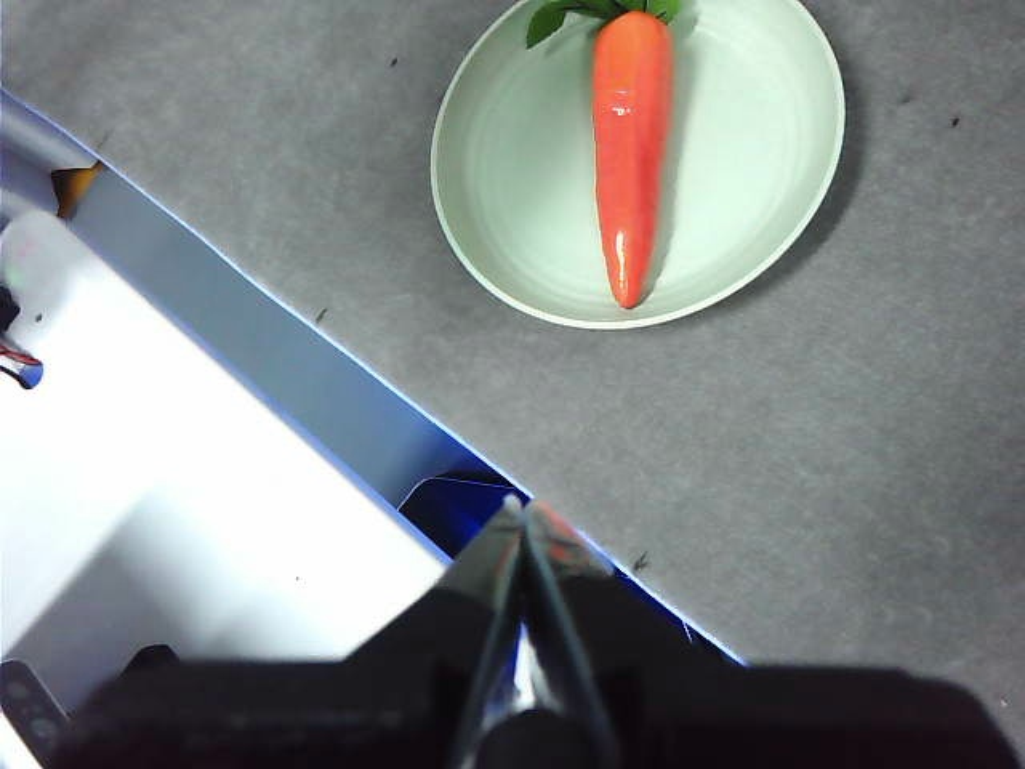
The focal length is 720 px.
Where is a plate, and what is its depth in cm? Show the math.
Location: (514, 210)
Opposite edges: (431, 165), (836, 165)
Size in the image = 836 − 431 = 405 px
Physical size ≈ 19.5 cm
Distance from the camera = focal length × physical size ÷ size in the image = 720 × 19.5 ÷ 405 = 34.7 cm
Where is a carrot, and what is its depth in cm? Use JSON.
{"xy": [631, 146], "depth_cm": 33.4}
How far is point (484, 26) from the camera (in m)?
0.414
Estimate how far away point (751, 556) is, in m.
0.314
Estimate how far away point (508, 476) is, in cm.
35.3
